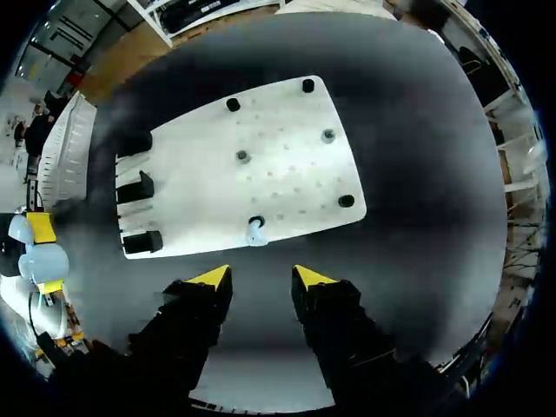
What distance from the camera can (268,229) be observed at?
0.164 metres

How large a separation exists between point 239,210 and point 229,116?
9.9 centimetres

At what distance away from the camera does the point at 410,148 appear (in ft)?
0.493

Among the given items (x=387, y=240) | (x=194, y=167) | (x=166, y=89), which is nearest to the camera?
(x=387, y=240)

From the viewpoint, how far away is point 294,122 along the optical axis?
16.6 cm

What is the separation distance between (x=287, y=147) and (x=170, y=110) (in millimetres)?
166

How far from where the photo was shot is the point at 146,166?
7.46 inches

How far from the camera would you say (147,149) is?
0.185 metres

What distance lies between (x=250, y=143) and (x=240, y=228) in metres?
0.081

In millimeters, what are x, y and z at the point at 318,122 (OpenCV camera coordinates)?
(49, -78, 162)

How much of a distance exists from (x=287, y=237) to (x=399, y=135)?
0.533 feet

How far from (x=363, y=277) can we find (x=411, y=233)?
69mm

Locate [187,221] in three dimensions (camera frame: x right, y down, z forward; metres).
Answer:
(-0.083, 0.019, 0.177)

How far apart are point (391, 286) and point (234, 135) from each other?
227 mm

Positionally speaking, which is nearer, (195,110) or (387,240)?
(387,240)

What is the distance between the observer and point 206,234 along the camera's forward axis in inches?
6.83

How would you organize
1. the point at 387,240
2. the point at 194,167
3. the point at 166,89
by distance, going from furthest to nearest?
the point at 166,89 → the point at 194,167 → the point at 387,240

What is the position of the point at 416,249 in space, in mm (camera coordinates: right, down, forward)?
(159, 51, 145)

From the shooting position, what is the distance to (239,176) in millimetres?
171

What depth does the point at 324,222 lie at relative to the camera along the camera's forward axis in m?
0.157

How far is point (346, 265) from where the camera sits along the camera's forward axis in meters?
0.157

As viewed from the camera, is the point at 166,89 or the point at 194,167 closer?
the point at 194,167
